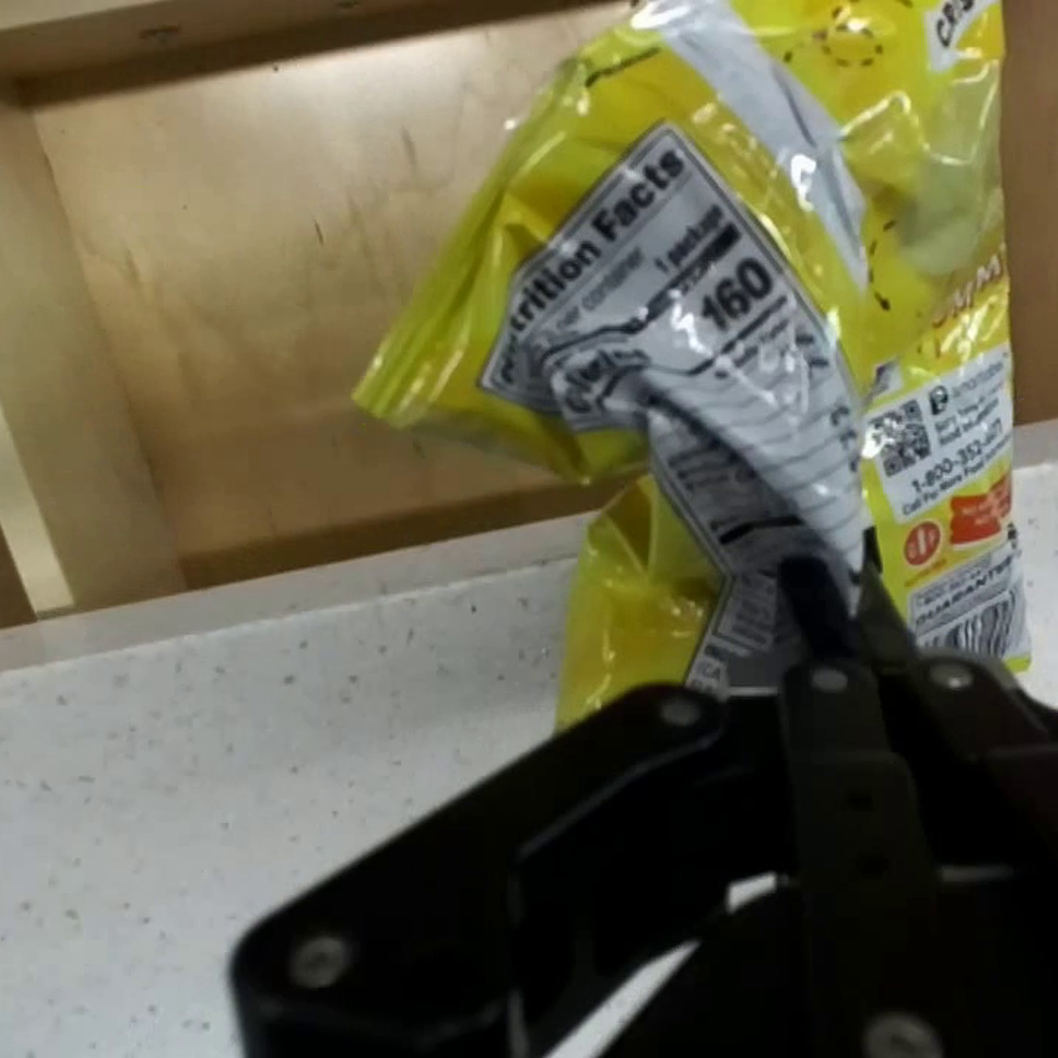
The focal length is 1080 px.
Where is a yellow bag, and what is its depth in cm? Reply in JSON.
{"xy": [713, 303], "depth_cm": 13.6}
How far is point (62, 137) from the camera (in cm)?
37.9
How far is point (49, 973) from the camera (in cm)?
30.3
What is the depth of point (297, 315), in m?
0.41
